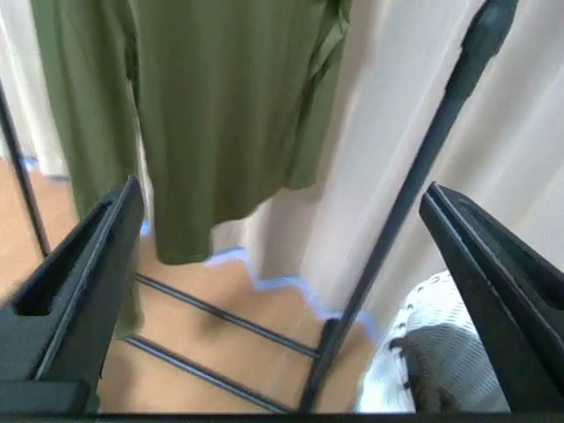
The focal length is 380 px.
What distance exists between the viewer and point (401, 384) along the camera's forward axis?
0.450 metres

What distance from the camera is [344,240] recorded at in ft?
2.879

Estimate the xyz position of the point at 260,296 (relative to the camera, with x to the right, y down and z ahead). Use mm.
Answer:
(-58, 225, 1014)

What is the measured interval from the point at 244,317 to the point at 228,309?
0.153 feet

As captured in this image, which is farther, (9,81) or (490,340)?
(9,81)

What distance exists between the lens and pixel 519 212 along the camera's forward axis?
705 millimetres

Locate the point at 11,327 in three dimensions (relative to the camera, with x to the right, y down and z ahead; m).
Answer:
(-0.065, 0.028, 0.088)

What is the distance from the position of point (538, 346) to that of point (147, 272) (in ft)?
3.352

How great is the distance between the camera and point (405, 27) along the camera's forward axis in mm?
566

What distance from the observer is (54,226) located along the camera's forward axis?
1025 millimetres

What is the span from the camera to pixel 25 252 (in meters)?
0.970

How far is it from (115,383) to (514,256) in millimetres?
900

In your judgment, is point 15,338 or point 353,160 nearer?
point 15,338

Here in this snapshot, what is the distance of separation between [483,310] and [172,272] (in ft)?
3.230

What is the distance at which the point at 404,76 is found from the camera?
0.610 m

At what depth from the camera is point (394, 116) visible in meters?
0.656

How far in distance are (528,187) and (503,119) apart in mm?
139

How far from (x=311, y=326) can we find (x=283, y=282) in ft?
0.438

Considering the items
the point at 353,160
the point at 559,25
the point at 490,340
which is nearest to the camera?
the point at 490,340

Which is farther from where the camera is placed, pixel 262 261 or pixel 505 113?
pixel 262 261

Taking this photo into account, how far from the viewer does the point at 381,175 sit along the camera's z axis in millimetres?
736

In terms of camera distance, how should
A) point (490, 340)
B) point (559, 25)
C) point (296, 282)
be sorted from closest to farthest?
point (490, 340) < point (559, 25) < point (296, 282)

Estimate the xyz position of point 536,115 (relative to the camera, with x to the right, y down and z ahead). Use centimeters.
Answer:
(37.9, -14.3, 59.7)
